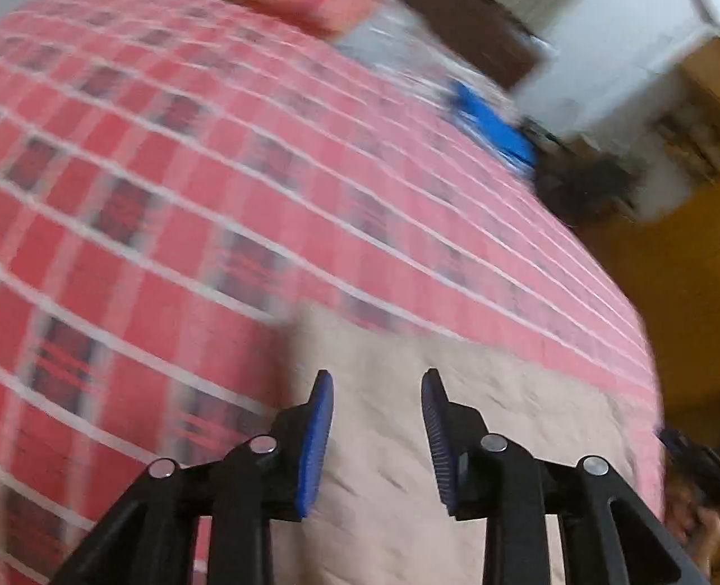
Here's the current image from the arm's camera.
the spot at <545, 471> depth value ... 0.07 meters
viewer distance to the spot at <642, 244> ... 1.47 meters
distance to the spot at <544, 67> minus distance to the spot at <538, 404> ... 1.60 meters
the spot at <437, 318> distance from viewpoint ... 0.27 meters
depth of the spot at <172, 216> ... 0.19 meters
